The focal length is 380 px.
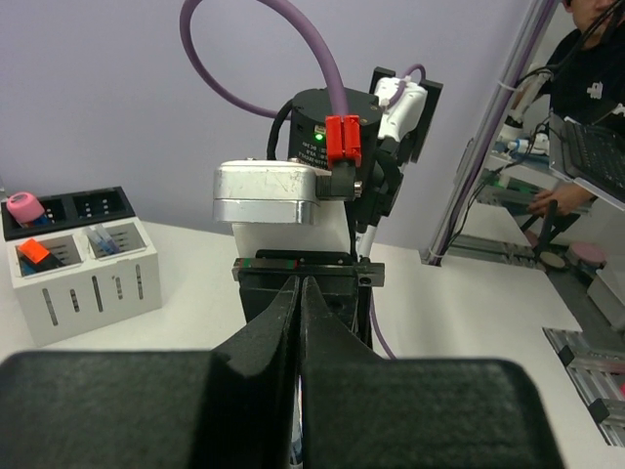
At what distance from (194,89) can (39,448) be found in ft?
2.655

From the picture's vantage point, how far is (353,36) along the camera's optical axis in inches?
26.69

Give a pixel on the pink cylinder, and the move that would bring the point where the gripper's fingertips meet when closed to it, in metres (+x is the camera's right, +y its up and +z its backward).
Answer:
[24, 207], offset (-0.468, 0.073, -0.463)

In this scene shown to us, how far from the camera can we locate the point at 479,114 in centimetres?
74.6

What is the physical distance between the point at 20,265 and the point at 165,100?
40.4 centimetres

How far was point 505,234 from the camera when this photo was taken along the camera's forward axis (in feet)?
3.666

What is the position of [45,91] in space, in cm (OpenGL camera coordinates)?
(-55.3, 29.6, -76.2)

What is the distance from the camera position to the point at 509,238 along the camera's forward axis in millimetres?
1094

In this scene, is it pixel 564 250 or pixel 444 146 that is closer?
pixel 444 146

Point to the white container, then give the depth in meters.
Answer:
(88, 283), 0.562 meters

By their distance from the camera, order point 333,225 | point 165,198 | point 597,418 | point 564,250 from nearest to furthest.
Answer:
point 333,225 < point 597,418 < point 165,198 < point 564,250

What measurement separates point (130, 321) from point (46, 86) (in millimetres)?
514

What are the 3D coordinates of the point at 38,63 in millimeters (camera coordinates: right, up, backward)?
(-545, 337, -733)

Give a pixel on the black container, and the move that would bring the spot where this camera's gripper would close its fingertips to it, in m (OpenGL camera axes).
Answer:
(73,205), offset (-0.421, 0.080, -0.513)

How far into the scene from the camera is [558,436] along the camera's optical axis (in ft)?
1.983

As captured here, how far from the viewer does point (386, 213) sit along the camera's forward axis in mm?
337

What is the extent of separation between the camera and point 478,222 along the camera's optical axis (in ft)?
3.752

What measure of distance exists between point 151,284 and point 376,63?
22.12 inches

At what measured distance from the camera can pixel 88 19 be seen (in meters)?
0.685

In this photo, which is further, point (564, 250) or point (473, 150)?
point (564, 250)
